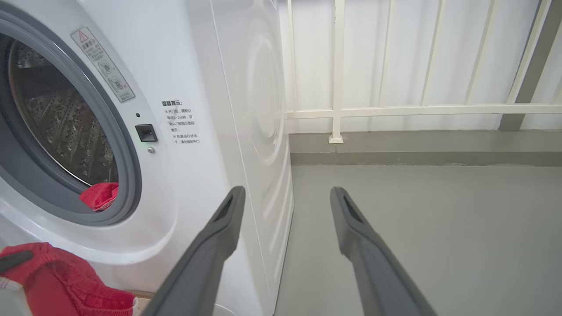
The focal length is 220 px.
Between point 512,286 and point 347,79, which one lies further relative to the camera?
point 347,79

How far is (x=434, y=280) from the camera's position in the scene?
539 millimetres

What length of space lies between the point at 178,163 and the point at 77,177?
37.2cm

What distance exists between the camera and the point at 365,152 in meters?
1.055

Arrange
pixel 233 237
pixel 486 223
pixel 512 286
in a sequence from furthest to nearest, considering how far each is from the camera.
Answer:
pixel 486 223
pixel 512 286
pixel 233 237

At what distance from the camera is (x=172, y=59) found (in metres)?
0.192

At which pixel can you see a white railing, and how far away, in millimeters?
(395, 110), 1089 millimeters

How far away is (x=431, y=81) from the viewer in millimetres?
1054

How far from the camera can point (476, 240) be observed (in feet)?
2.066

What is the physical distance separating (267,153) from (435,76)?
1.107 meters

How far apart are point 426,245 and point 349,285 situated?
0.287 m

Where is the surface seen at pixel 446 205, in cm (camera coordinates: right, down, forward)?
(61.4, 11.2, 77.6)

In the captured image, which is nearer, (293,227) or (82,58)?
(82,58)

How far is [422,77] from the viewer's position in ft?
3.500

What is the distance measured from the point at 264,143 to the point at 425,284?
537 mm

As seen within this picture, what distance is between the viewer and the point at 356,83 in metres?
1.151

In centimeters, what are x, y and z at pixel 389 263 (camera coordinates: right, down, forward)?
(3.4, 2.7, 6.6)

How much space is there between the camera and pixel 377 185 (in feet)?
3.038
